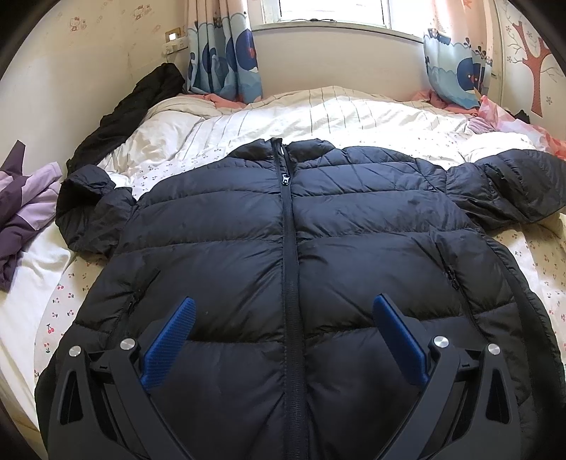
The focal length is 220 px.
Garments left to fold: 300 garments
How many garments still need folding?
There are 300 garments left to fold.

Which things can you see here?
I can see a black puffer jacket, pale bedding, patterned curtains, a window, some dark fabric and the gripper's fingers.

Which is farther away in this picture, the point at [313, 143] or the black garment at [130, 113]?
The black garment at [130, 113].

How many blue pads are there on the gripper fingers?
Two blue pads

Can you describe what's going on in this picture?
A black quilted jacket with a front zipper is spread out on a bed with light bedding, in front of a gripper with blue-padded fingers.

